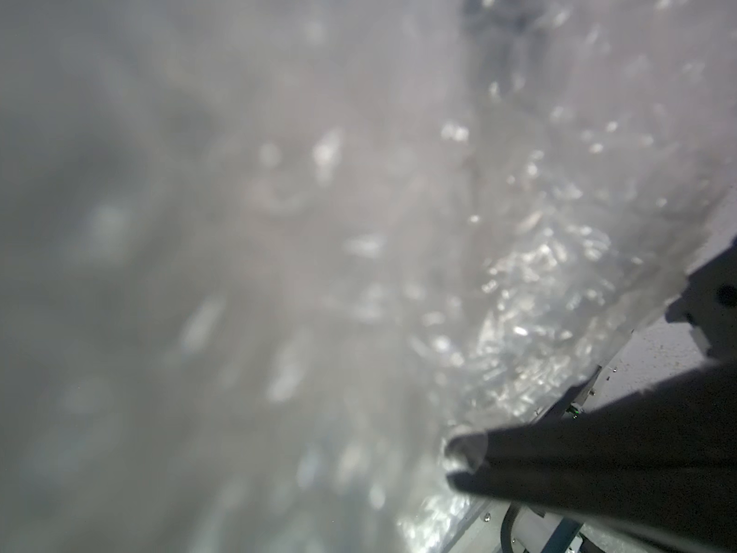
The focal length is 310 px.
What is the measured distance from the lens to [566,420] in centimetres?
9.0

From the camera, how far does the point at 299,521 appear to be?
81 millimetres

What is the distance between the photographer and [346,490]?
0.230 feet

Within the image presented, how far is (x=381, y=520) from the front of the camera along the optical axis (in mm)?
114

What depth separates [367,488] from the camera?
0.100 metres

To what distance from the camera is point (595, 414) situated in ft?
0.278

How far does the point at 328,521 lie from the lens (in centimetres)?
6.2
